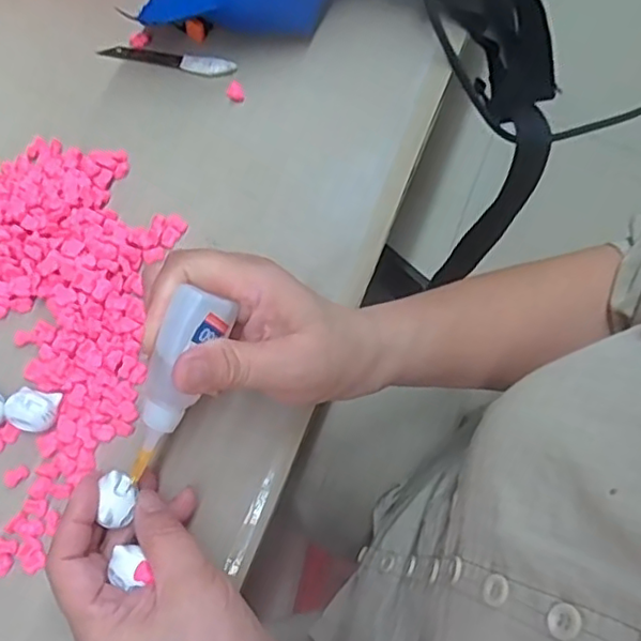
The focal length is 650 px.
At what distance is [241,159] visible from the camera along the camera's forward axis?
0.396 m

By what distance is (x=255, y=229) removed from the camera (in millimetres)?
381

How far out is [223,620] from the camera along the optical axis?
250mm

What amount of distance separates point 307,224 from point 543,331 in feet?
0.469

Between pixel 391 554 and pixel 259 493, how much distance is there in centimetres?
10.1

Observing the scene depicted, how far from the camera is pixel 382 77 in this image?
1.393 feet

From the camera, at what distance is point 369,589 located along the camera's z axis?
37.4cm

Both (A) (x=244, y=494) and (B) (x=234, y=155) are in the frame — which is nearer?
(A) (x=244, y=494)

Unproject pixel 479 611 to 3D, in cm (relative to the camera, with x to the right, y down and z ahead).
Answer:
(6.1, 11.3, 24.5)

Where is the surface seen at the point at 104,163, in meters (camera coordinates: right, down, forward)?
(-0.124, -0.088, 0.374)

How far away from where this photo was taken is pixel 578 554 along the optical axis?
0.220 meters

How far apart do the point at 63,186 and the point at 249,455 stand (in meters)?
0.181

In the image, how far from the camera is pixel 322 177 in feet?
1.319

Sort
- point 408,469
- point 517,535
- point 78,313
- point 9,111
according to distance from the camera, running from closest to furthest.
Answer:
1. point 517,535
2. point 78,313
3. point 9,111
4. point 408,469

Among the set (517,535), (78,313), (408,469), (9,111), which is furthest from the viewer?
(408,469)

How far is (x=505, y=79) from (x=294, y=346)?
0.292 meters

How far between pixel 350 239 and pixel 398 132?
0.079 metres

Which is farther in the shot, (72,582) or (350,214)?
(350,214)

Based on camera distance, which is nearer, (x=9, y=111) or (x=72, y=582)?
(x=72, y=582)

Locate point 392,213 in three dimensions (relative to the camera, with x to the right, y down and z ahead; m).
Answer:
(0.040, -0.061, 0.400)

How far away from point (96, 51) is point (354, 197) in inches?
7.13

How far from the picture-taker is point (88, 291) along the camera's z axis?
1.114 feet

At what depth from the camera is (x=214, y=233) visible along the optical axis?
1.238ft
